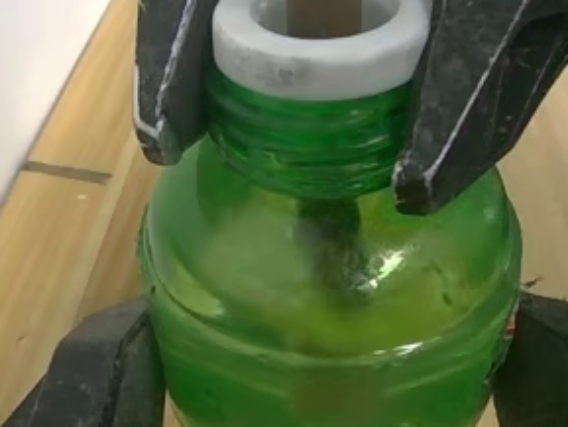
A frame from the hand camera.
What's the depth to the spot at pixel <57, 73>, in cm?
42.6 centimeters, roughly.
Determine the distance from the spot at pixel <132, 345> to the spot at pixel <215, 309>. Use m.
About 0.011 meters apart.
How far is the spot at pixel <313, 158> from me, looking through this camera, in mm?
Roughly 69 millimeters from the viewpoint.
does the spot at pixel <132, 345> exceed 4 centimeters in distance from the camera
Yep.
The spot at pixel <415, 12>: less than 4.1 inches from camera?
Yep.
